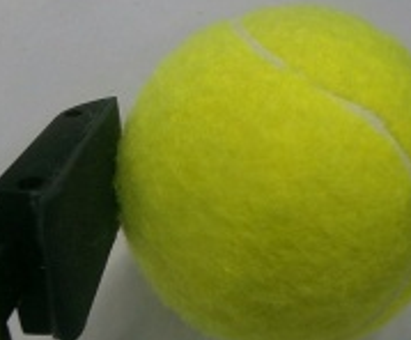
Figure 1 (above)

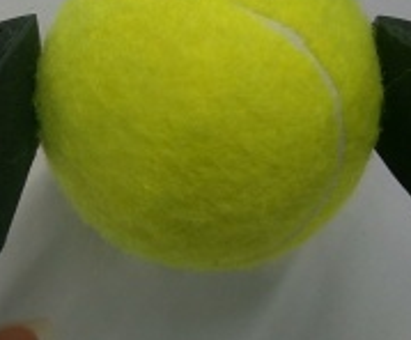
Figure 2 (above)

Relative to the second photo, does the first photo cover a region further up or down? Up
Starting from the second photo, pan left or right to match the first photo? Left
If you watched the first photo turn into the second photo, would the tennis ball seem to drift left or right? Left
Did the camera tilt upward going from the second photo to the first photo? Yes
